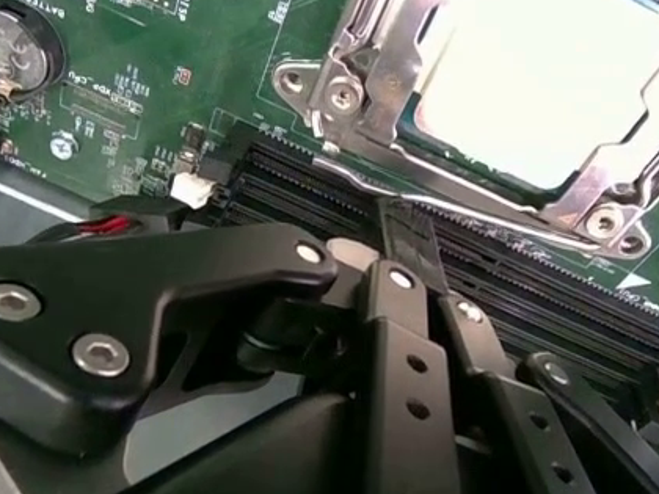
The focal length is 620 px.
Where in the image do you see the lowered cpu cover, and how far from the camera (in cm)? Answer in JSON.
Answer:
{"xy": [374, 50], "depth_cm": 13.5}

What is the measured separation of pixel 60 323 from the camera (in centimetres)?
7.4

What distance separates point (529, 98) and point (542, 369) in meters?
0.057

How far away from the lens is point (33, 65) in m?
0.155

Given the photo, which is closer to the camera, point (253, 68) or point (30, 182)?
point (253, 68)

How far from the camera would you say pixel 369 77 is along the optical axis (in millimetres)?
137

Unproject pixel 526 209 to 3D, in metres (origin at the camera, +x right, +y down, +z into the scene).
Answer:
(0.048, -0.009, 0.151)

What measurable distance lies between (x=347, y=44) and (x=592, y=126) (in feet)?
0.183

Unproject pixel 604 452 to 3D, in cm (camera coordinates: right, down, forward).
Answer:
(4.5, 3.3, 9.8)

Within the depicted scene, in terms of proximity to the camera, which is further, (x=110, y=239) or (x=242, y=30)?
(x=242, y=30)

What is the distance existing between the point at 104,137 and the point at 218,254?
0.089 metres

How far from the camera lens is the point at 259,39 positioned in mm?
145

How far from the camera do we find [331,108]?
0.145 m

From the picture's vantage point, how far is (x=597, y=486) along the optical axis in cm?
9.6

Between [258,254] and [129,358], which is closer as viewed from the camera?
[129,358]

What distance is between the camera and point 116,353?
0.073m

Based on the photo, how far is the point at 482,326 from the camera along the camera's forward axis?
0.400 ft
